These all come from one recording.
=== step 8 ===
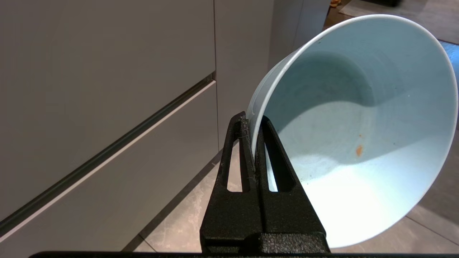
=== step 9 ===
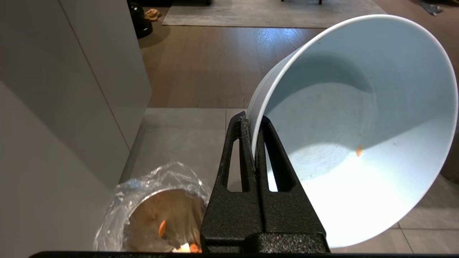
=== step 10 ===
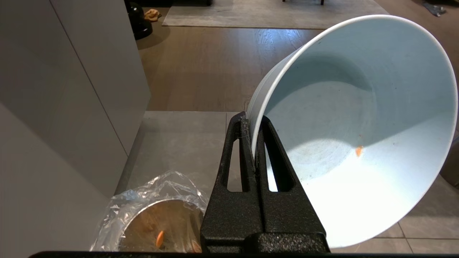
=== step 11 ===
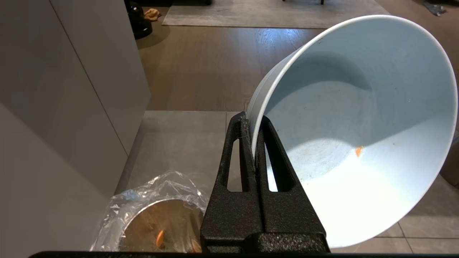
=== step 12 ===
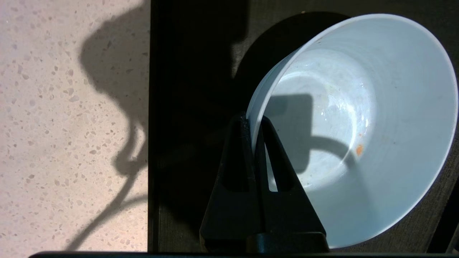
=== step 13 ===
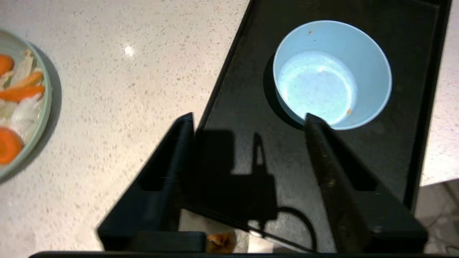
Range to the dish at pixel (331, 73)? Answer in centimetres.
It's 28.4cm away.
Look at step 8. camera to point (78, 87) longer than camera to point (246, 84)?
no
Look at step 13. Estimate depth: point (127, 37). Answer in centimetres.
I'd estimate 29.7cm.
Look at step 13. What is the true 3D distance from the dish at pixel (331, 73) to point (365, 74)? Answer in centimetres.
Best guess: 3.7cm.
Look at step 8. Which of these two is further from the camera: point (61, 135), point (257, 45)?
Looks like point (257, 45).
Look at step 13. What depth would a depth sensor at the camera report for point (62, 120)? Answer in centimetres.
I'd estimate 26.9cm.
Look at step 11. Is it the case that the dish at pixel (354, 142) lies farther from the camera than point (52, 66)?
no
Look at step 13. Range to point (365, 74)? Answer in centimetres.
It's roughly 26.0cm from the lens.
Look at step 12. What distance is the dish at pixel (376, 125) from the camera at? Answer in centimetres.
The depth is 15.9cm.
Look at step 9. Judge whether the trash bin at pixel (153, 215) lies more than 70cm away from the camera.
no
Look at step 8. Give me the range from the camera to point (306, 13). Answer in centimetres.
I'd say 87.0cm.
